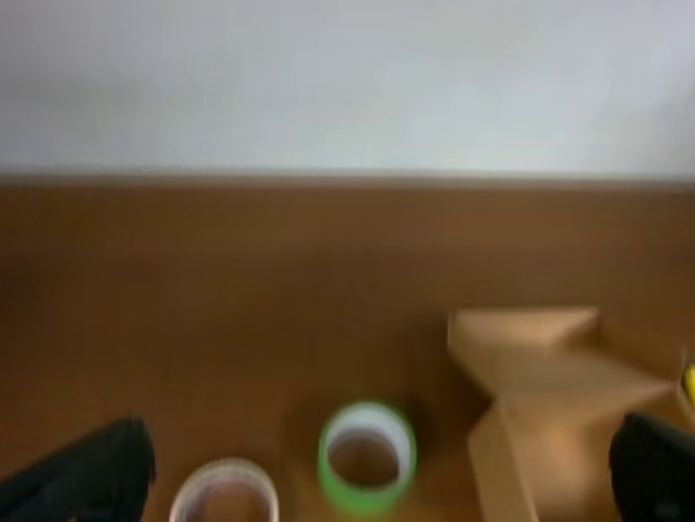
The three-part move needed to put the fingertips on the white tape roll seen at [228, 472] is one hundred forty-six millimetres to the left, two hundred eighty-nine millimetres down and two hundred forty millimetres forward.
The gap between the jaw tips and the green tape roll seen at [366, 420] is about four hundred three millimetres.
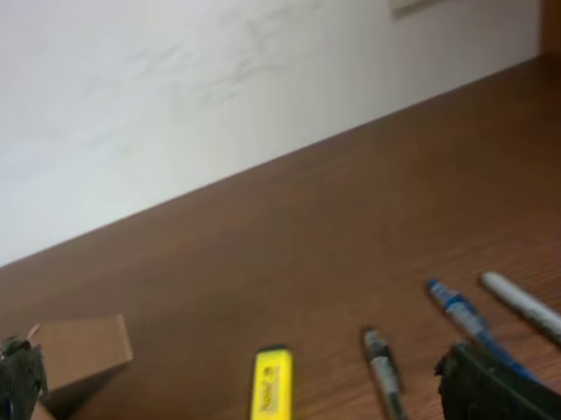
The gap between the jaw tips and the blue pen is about two hundred forty-five millimetres.
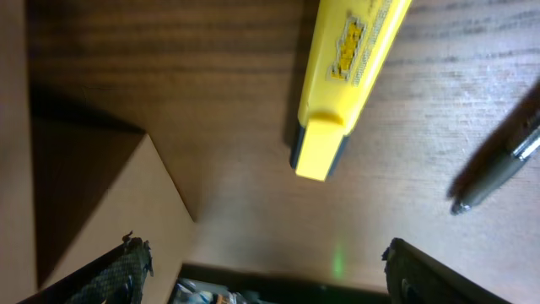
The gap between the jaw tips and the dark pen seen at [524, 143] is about one hundred eleven millimetres.
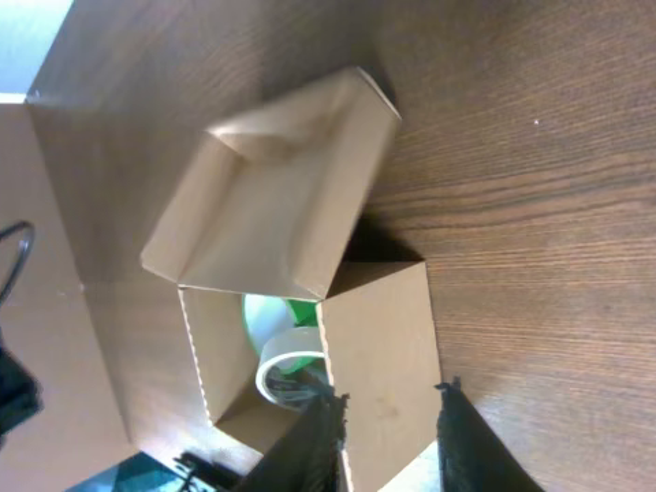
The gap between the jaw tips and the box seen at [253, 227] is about two hundred sixty-eight millimetres.
